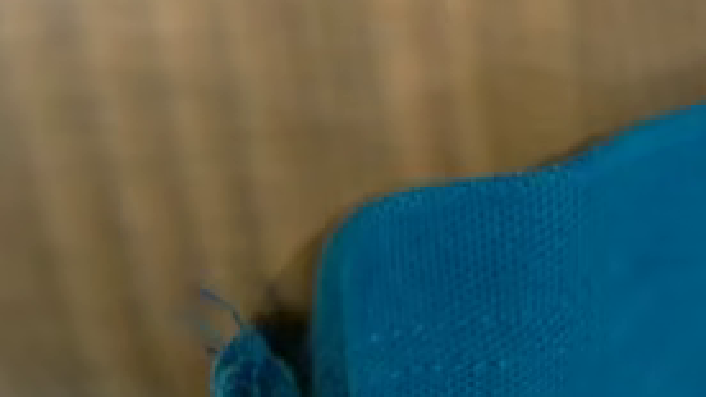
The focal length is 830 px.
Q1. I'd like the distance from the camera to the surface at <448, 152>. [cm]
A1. 9.8 centimeters

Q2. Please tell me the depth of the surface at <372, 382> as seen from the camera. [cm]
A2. 9.4 centimeters

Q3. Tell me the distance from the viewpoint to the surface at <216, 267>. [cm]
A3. 9.1 centimeters

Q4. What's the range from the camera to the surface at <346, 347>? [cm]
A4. 9.0 centimeters

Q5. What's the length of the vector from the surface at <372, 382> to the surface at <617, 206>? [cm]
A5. 3.4 centimeters

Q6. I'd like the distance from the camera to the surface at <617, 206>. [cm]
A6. 9.8 centimeters

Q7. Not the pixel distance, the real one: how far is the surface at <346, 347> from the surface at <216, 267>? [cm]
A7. 1.7 centimeters

